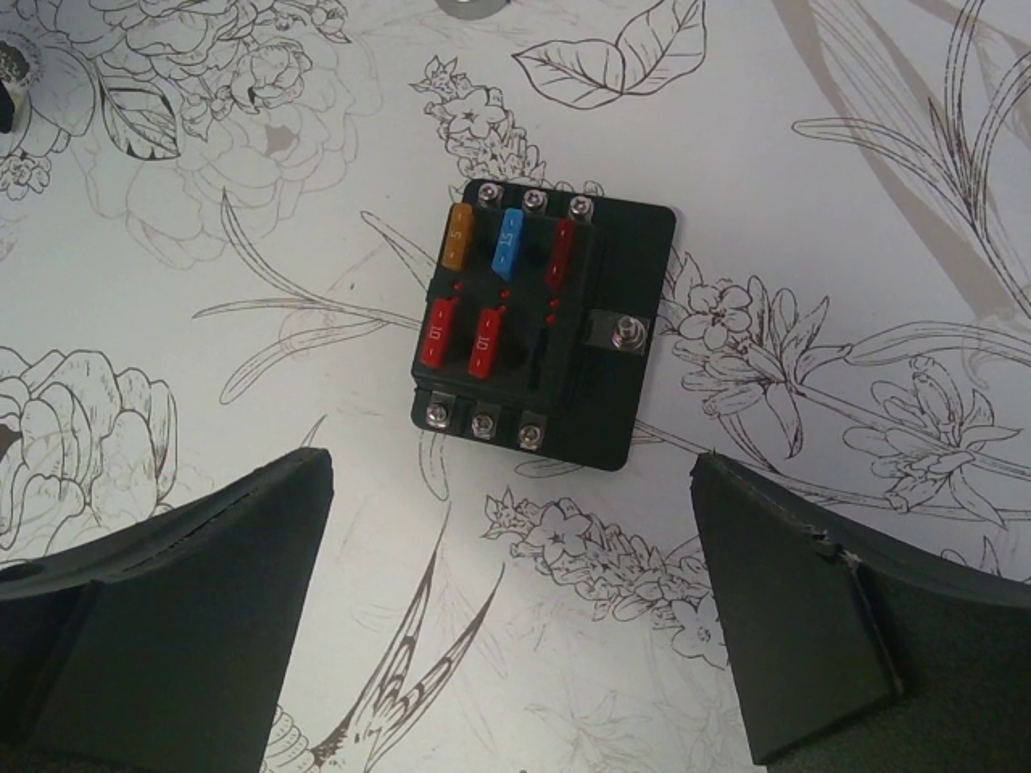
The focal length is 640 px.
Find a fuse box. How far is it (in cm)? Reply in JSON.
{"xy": [545, 285], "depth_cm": 18.7}
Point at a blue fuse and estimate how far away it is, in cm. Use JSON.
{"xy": [506, 253], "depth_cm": 18.1}
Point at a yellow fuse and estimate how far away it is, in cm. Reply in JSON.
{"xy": [459, 226], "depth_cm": 18.5}
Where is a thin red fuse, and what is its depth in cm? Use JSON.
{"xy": [488, 330], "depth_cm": 17.8}
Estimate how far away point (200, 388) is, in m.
0.225
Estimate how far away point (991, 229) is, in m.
0.189
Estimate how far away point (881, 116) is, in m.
0.198
